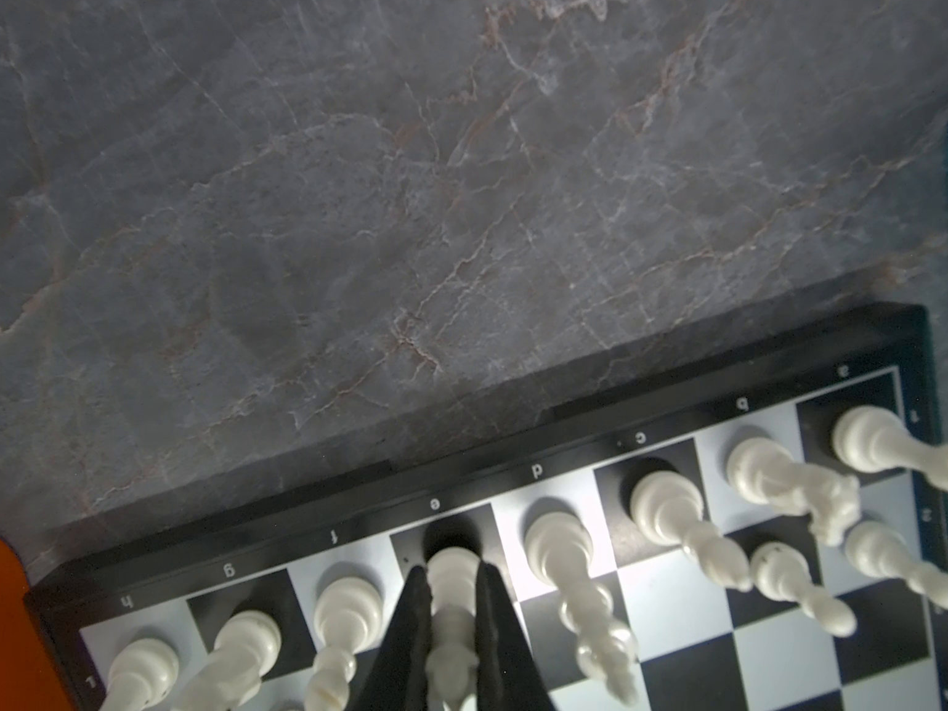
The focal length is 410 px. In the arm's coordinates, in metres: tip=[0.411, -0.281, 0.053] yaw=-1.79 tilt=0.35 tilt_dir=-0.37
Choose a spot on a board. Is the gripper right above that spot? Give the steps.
Board: at (732, 650)
Where the gripper would land: (451, 587)
Error right in the image ≈ 0.091 m
Error up in the image ≈ -0.043 m
Image right, in the arm's axes = (cos(yaw), sin(yaw)) = (cos(-1.79), sin(-1.79)) = (-0.217, -0.976)
Image up, in the arm's axes = (-sin(yaw), cos(yaw)) = (0.976, -0.217)
Move = error right × image right + error up × image up = 0.091 × (-0.217, -0.976) + (-0.043) × (0.976, -0.217) = (-0.062, -0.079) m
New position = tip + move = (0.411, -0.281) + (-0.062, -0.079) = (0.349, -0.360) m
Length of the move = √((-0.062)² + (-0.079)²) = 0.100 m
Lined up (within 0.02 m)? 0.100 ≥ 0.02, so no
